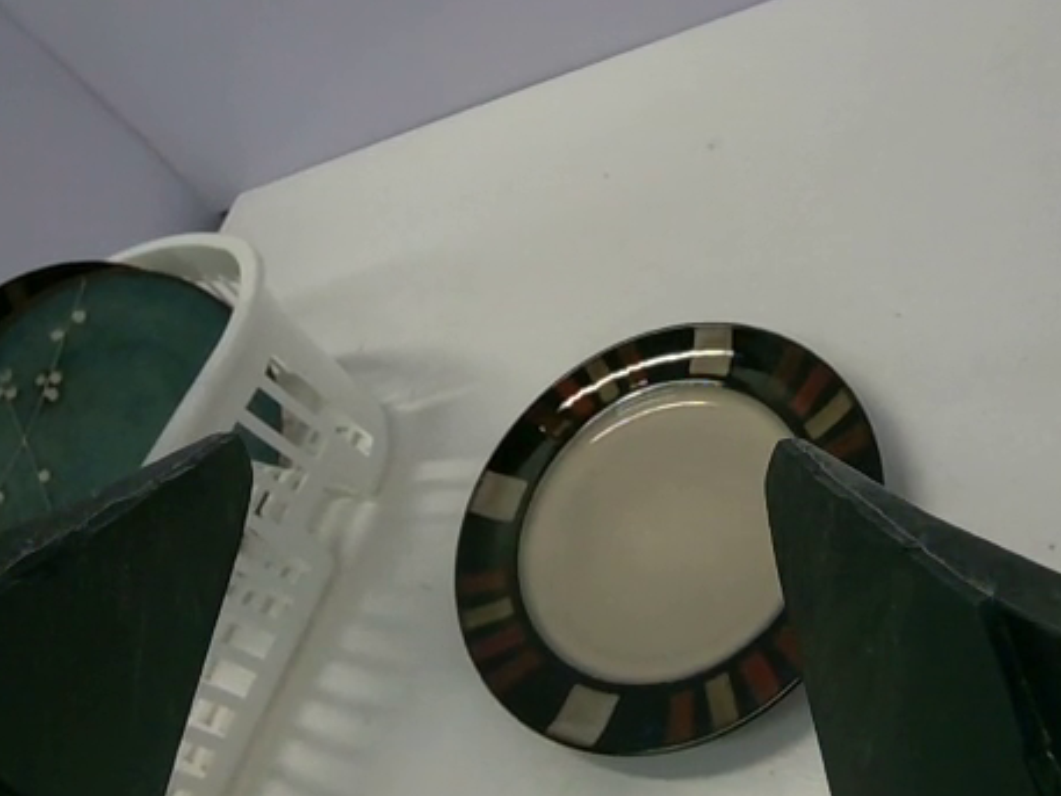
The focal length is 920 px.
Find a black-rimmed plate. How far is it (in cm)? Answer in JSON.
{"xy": [618, 588], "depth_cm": 44.1}
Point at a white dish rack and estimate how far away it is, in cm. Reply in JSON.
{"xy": [268, 386], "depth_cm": 49.8}
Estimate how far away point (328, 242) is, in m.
0.822
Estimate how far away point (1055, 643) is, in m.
0.068
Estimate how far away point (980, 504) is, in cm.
38.3
